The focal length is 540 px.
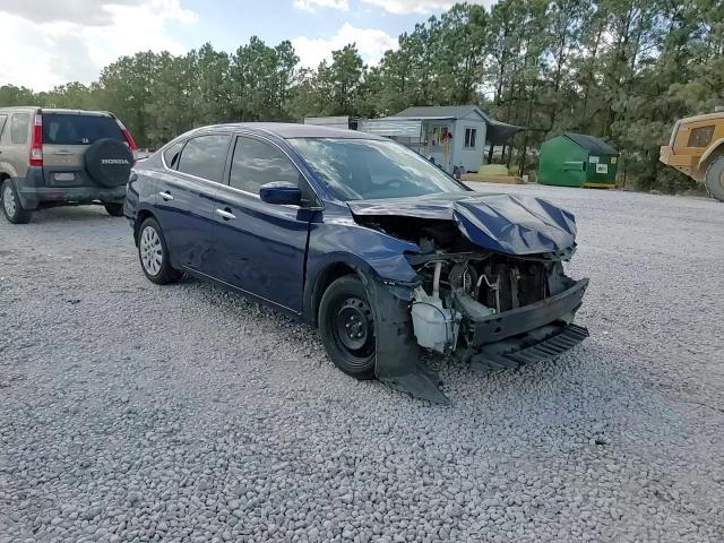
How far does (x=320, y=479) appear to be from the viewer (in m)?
2.61

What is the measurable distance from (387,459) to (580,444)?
1097 millimetres

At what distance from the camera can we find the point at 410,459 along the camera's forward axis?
110 inches

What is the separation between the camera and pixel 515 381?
12.2 feet

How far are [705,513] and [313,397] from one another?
211 centimetres

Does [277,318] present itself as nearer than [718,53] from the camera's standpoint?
Yes

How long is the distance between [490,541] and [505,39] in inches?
1878

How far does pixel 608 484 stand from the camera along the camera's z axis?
2635 millimetres

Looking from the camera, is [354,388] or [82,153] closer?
[354,388]

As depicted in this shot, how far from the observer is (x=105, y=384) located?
346cm

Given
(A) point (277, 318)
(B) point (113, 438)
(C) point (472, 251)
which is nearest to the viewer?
(B) point (113, 438)

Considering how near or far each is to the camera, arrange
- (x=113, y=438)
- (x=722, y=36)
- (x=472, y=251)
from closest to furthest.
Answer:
(x=113, y=438) → (x=472, y=251) → (x=722, y=36)

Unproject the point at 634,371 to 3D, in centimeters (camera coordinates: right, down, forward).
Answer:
(197, 73, 393)

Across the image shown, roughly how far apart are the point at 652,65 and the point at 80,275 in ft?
115

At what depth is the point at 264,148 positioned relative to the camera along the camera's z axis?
14.4 feet

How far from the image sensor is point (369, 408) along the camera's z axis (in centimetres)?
329

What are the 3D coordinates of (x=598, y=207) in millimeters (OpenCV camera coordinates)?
(6214, -1676, 14188)

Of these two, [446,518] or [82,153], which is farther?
[82,153]

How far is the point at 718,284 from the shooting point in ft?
20.9

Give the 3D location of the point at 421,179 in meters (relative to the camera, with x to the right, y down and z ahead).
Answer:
(0.50, -0.77, 4.53)

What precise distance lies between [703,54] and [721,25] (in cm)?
309

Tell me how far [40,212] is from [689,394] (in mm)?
10920

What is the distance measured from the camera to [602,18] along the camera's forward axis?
34.9m
